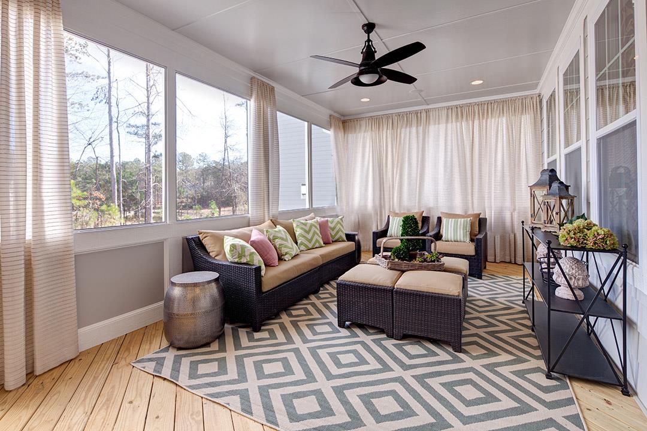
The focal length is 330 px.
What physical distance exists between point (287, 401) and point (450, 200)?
4.61 metres

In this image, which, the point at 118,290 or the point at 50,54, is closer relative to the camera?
the point at 50,54

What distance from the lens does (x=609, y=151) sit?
2.15 meters

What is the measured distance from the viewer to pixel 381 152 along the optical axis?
6.07m

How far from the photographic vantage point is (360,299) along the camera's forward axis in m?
2.64

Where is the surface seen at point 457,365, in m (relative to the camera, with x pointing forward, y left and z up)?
(2.15, -0.89, -0.99)

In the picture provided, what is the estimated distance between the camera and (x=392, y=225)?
5.35 m

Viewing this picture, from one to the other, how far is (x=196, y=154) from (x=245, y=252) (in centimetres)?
135

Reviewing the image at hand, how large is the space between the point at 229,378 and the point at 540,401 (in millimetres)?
1777

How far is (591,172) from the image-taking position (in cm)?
248

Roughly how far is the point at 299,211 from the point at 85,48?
328 cm

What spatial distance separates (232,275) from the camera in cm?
281

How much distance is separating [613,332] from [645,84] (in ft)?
4.81

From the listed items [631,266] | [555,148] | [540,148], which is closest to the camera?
[631,266]

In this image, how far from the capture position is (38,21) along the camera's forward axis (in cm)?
208

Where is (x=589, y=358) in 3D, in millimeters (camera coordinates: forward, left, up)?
(2090, -1711, -918)

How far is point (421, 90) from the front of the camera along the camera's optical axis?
4859 mm

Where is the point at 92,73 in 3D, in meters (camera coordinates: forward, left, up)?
(2.55, 1.81, 1.11)

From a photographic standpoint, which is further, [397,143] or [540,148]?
[397,143]

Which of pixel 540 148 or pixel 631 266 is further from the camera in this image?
pixel 540 148

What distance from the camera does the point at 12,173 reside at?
1950mm

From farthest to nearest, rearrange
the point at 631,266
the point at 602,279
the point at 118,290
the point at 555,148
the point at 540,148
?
the point at 540,148, the point at 555,148, the point at 118,290, the point at 602,279, the point at 631,266

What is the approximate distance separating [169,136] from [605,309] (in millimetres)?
3597
